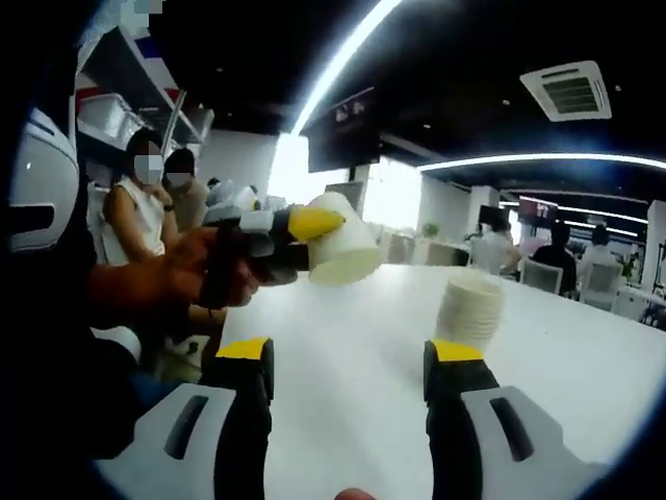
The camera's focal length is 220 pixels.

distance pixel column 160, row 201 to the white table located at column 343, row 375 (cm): 116.6
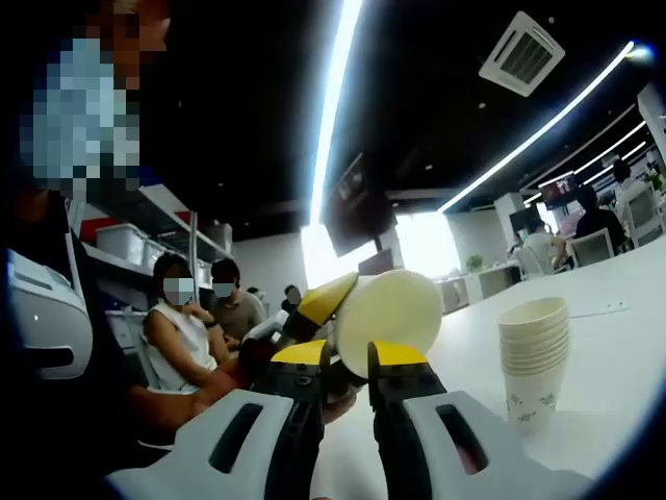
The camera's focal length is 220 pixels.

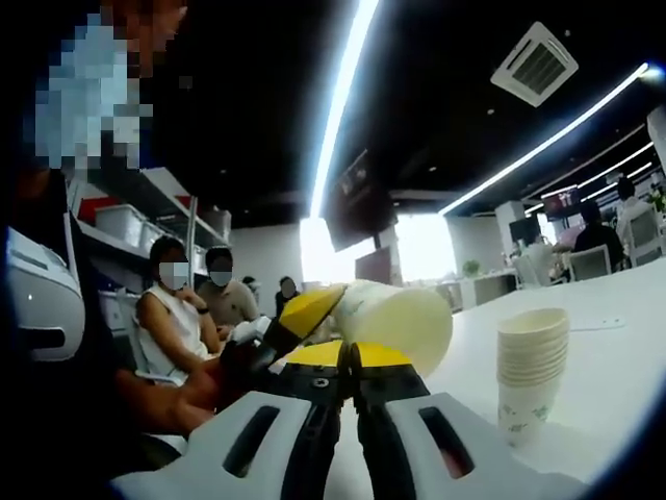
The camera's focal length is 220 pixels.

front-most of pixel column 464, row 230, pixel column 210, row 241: pixel column 210, row 241
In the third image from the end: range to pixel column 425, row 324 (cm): 39.4
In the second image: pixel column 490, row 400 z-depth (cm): 18.4
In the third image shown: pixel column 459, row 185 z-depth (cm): 443.5
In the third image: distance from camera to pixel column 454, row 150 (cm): 309.3
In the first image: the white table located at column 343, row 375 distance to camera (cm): 22.8
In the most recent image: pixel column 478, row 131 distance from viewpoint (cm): 253.5
